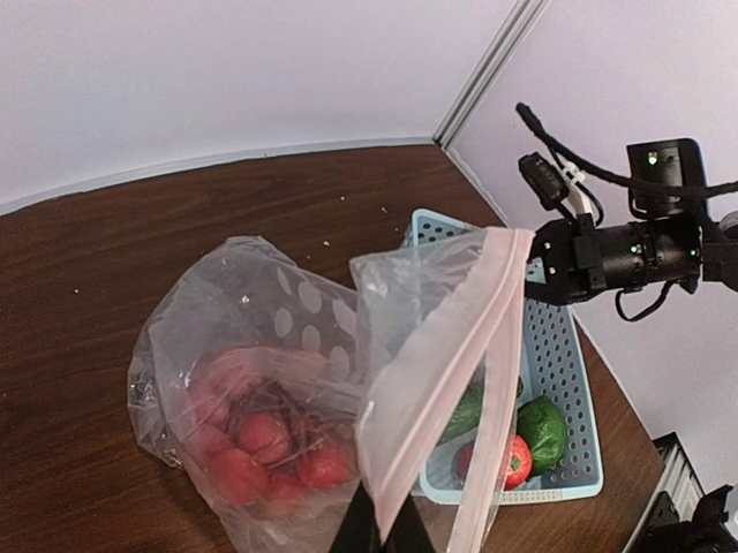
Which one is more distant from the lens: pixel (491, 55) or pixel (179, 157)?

pixel (491, 55)

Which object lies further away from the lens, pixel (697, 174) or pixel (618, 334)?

pixel (618, 334)

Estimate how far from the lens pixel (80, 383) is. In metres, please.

~0.257 meters

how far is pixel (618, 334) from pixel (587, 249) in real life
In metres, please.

~0.389 meters

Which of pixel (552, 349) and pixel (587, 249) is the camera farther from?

pixel (552, 349)

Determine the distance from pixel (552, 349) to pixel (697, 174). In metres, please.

~0.260 meters

